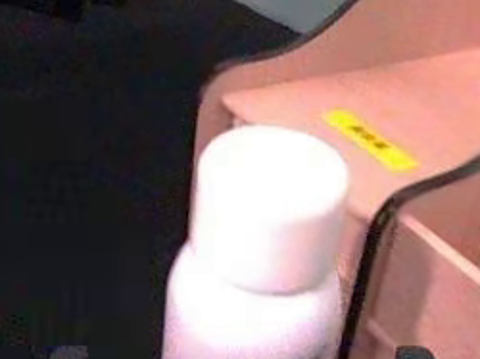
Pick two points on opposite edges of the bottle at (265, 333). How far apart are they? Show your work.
Real size ≈ 4.2 cm
Edge pixels: (165, 325), (338, 339)
Size in the image = √((338 - 165)² + (339 - 325)²) = 174 px
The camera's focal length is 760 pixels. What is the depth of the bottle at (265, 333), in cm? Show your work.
Distance from the camera = focal length × real size / size in the image = 760 × 4.2 / 174 = 18.3 cm
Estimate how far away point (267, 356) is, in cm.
17.5
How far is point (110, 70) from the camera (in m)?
0.545
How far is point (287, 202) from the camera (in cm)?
16.1
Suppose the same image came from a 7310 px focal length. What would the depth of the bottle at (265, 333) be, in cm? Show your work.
Distance from the camera = focal length × real size / size in the image = 7310 × 4.2 / 174 = 176.4 cm
